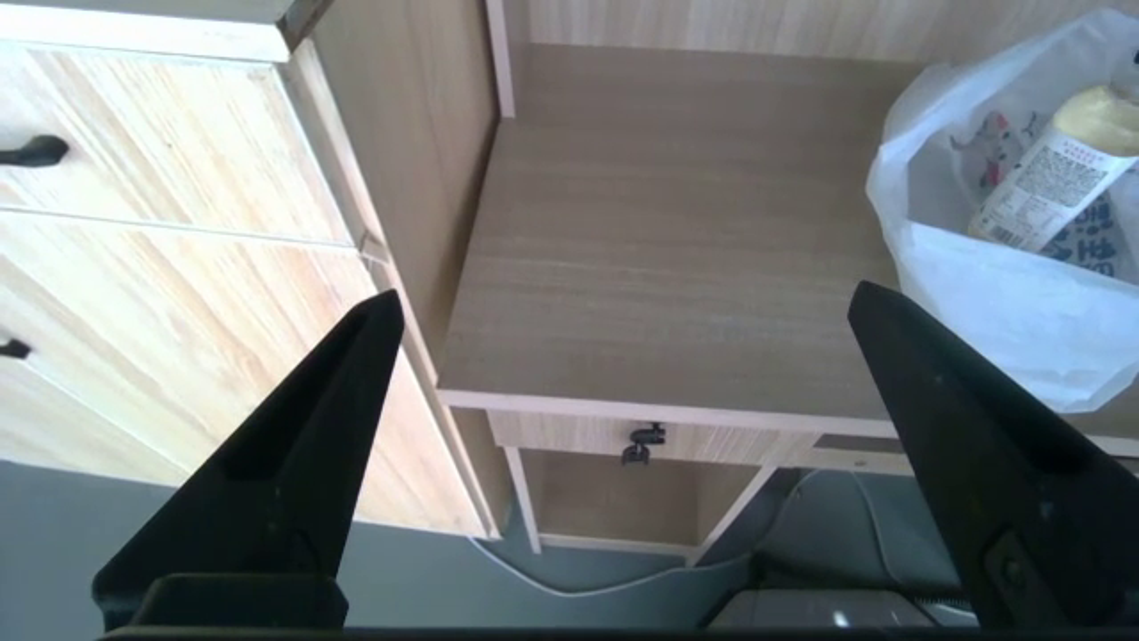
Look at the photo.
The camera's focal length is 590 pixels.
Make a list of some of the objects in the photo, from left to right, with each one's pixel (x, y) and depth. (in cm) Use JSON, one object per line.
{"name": "light wood cabinet", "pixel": [234, 178], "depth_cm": 34.2}
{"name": "light wood cabinet", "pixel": [675, 234], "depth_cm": 53.9}
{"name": "white plastic bag", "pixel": [1068, 333], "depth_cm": 40.1}
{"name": "cream plastic bottle", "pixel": [1091, 139], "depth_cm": 42.5}

